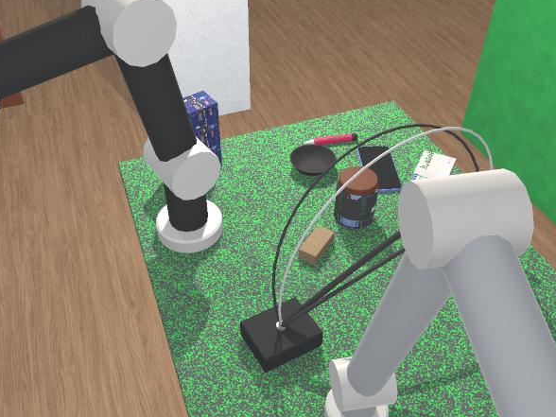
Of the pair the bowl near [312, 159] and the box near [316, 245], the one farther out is the bowl.
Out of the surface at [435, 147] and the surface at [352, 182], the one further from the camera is the surface at [435, 147].
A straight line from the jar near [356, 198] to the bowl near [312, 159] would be 0.8 feet long.
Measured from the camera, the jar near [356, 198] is 3.8 feet away.
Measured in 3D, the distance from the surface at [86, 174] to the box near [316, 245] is 6.4 feet.
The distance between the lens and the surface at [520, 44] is 8.3 feet.
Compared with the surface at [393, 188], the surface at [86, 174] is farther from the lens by 4.9 feet.
